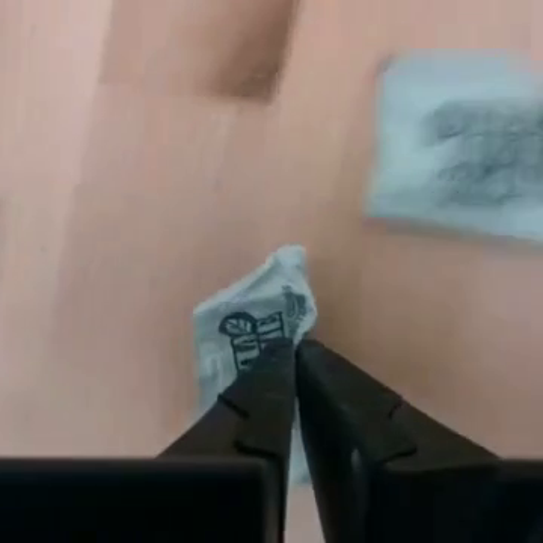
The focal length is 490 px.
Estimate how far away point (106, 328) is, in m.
0.13
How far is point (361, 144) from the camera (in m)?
0.11
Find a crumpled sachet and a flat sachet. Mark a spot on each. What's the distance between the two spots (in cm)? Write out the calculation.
Crumpled sachet: at (249, 326), depth ≈ 11.4 cm
Flat sachet: at (507, 151), depth ≈ 9.8 cm
Offset in the image plane ≈ 6.4 cm
Depth offset = 11.4 - 9.8 = 1.6 cm
Distance = √(offset in the image plane² + depth offset²) = √(6.4² + 1.6²) = 6.6 cm
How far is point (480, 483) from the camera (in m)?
0.04
